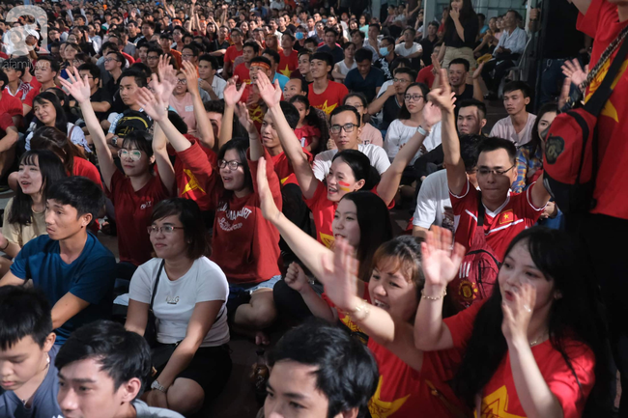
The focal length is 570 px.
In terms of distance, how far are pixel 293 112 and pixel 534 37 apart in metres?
3.13

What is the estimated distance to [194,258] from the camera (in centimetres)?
253

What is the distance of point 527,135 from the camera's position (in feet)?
14.0

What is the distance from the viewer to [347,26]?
1211cm

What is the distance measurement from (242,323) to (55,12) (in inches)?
687

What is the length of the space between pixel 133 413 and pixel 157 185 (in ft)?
6.12

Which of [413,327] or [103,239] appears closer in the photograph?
[413,327]

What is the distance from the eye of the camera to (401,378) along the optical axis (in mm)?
1742

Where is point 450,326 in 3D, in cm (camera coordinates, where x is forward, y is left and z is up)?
(168, -40, -35)

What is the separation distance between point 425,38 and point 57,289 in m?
8.62

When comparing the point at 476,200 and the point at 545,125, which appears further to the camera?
the point at 545,125

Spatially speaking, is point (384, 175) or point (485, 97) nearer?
point (384, 175)

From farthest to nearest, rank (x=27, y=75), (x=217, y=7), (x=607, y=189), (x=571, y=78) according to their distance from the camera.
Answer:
1. (x=217, y=7)
2. (x=27, y=75)
3. (x=571, y=78)
4. (x=607, y=189)

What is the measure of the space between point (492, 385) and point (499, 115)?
6418 millimetres

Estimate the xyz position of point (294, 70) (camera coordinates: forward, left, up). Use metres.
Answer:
(8.10, 0.28, 1.96)

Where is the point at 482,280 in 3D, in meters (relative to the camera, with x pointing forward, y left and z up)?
(2.18, -0.64, -0.27)

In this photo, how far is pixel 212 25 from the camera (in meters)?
11.3

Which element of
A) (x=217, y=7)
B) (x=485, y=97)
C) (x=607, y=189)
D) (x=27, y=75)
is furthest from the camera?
(x=217, y=7)

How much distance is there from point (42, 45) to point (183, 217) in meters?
11.3

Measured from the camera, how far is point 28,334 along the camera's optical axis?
1.82m

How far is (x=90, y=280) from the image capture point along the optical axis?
8.16 ft

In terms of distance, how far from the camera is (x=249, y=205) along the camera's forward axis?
3.08 metres

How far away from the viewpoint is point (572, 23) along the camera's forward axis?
163 inches
